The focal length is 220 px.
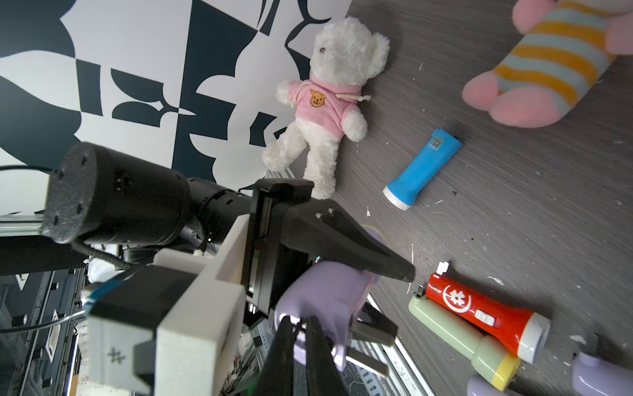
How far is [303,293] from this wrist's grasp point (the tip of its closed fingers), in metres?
0.02

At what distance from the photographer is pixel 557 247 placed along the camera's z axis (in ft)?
0.78

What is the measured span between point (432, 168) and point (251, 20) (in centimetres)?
46.7

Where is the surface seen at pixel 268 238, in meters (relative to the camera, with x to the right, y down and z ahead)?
(-0.024, 0.024, 0.145)

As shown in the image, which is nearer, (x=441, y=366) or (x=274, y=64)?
(x=441, y=366)

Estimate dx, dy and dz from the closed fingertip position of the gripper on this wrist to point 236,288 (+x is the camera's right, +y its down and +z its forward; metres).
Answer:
(-0.031, -0.015, 0.001)

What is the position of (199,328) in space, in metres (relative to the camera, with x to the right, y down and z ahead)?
(-0.036, 0.041, 0.076)

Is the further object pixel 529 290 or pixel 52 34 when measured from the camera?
pixel 52 34

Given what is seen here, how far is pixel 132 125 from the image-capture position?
0.50 meters

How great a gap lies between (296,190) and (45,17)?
525 mm

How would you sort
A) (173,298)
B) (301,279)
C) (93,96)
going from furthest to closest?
(93,96)
(301,279)
(173,298)

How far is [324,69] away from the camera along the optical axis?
1.277ft

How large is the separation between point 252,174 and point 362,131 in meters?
0.43

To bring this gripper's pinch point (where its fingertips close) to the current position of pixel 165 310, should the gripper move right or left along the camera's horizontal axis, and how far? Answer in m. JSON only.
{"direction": "left", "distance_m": 0.051}

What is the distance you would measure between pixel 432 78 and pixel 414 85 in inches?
1.12

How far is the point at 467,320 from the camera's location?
28.7 cm

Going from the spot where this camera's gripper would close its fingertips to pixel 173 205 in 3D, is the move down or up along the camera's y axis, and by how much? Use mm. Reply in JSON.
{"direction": "up", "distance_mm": 47}

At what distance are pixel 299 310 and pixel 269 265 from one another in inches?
1.77

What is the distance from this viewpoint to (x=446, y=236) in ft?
1.06

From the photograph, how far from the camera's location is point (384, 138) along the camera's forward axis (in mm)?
409

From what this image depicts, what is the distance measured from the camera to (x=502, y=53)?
27.7 cm

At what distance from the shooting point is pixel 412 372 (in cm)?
35.9

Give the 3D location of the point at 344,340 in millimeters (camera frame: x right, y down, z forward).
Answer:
(18, 60, 102)

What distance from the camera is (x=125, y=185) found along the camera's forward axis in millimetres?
133

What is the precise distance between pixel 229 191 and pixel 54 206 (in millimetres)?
108

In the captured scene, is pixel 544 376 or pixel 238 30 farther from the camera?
pixel 238 30

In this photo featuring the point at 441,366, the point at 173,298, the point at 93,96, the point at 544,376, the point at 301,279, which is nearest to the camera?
the point at 173,298
